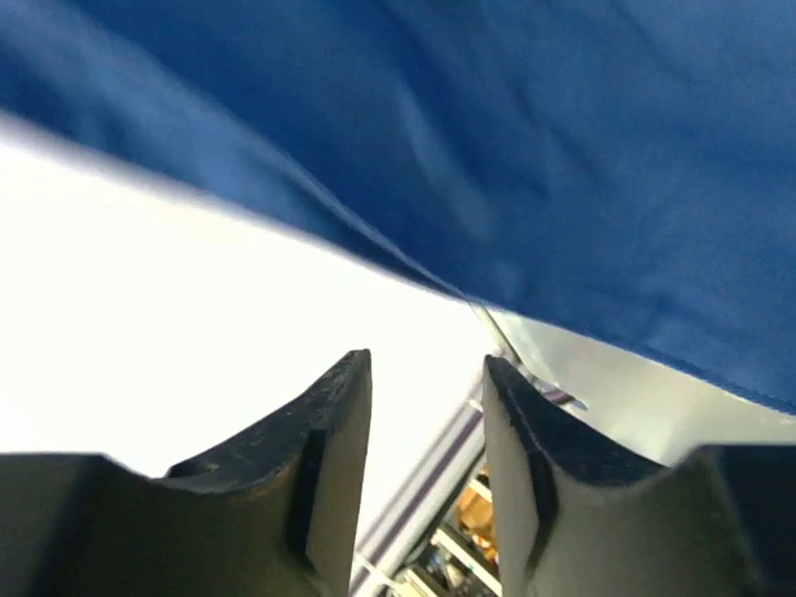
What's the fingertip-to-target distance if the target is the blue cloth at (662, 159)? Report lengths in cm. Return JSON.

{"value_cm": 8.7}

